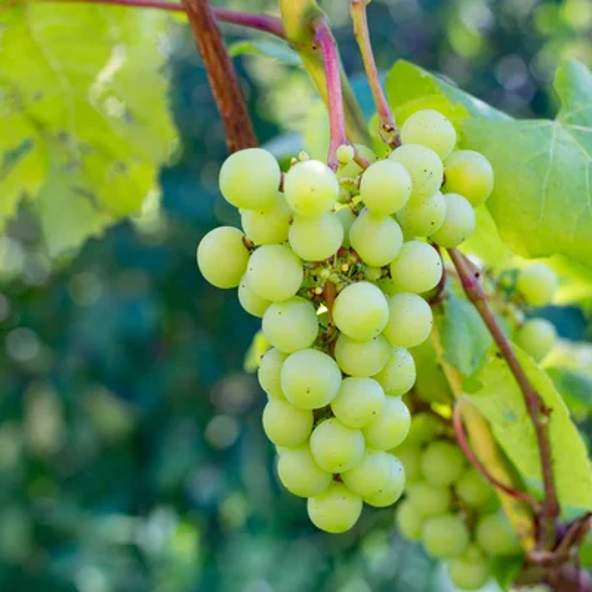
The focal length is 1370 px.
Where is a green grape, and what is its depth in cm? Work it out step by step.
Pixel: (250, 179)
Edge pixels: (243, 207), (258, 148)
Size in pixels = sqrt((258 - 243)**2 + (207 - 148)**2) = 61 px
True size ~ 1.6 cm
Distance = focal length * true size / size in pixels = 1370 * 1.6 / 61 = 35.9 cm
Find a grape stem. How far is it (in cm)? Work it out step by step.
Pixel: (529, 397)
Edge pixels: (455, 249), (555, 542)
Size in pixels = sqrt((555 - 455)**2 + (542 - 249)**2) = 310 px
True size ~ 10.0 cm
Distance = focal length * true size / size in pixels = 1370 * 10.0 / 310 = 44.2 cm
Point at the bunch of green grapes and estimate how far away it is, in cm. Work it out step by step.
Pixel: (345, 301)
Edge pixels: (318, 526), (363, 147)
Size in pixels = sqrt((363 - 318)**2 + (526 - 147)**2) = 382 px
True size ~ 10.5 cm
Distance = focal length * true size / size in pixels = 1370 * 10.5 / 382 = 37.7 cm
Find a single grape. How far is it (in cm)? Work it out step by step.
Pixel: (222, 256)
Edge pixels: (222, 287), (224, 227)
Size in pixels = sqrt((224 - 222)**2 + (287 - 227)**2) = 60 px
True size ~ 1.7 cm
Distance = focal length * true size / size in pixels = 1370 * 1.7 / 60 = 38.8 cm
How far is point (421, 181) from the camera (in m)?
0.375
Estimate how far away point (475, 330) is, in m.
0.434
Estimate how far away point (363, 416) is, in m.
0.372
